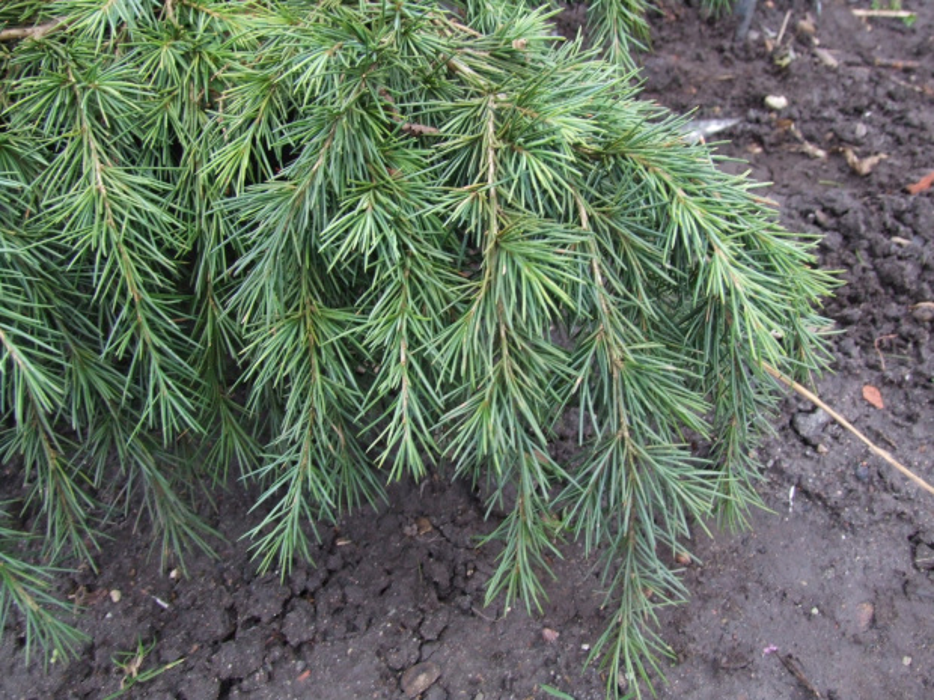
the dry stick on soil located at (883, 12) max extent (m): 0.06
